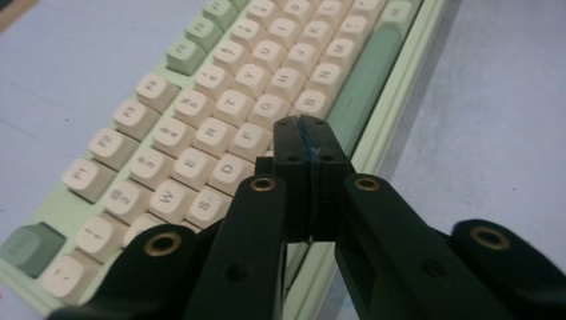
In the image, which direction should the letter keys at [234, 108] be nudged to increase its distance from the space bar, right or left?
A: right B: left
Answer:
B
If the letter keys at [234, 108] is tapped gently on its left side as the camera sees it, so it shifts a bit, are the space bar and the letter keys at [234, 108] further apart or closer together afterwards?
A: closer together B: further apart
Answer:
A
